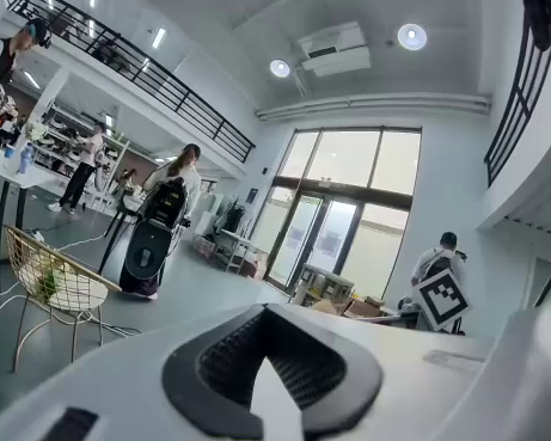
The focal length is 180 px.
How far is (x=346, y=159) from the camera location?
13.890 feet

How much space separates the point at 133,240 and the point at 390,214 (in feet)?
13.85

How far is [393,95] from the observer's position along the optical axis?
10.202 feet

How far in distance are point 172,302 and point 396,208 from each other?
162.44 inches

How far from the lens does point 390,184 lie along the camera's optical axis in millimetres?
3533

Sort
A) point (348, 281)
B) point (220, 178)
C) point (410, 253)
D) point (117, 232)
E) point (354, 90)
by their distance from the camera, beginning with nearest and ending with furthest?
1. point (117, 232)
2. point (348, 281)
3. point (410, 253)
4. point (354, 90)
5. point (220, 178)

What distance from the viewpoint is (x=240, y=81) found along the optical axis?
177.00 inches

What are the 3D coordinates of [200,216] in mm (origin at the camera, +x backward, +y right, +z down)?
(-5147, -2254, -107)

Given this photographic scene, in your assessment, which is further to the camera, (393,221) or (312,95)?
(312,95)

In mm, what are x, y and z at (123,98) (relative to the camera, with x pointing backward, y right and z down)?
(-2584, -3103, -2559)

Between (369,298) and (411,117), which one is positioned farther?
(411,117)

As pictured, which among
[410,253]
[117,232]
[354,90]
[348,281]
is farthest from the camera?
[354,90]

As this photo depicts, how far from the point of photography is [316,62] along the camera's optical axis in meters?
3.34

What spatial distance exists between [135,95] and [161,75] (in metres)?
0.91

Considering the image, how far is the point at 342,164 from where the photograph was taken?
4.25m

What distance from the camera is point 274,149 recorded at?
5.17 meters

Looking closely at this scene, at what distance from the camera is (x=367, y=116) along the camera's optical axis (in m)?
3.86

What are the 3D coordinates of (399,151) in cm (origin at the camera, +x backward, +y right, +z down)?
(-357.0, 283.9, -155.6)

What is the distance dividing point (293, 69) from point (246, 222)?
4.17m

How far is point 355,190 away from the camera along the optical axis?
392.3 cm

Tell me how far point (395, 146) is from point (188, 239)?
5.64 m

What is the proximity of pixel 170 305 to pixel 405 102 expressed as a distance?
211.13 inches

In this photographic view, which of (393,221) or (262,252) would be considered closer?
(393,221)
